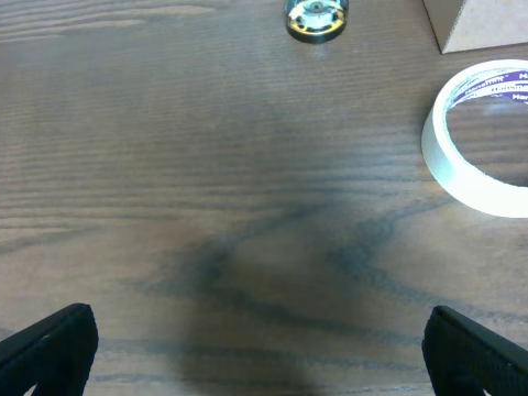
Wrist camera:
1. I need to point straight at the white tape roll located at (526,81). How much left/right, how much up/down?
0.159 m right and 0.042 m up
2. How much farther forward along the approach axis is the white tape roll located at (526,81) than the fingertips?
0.147 m
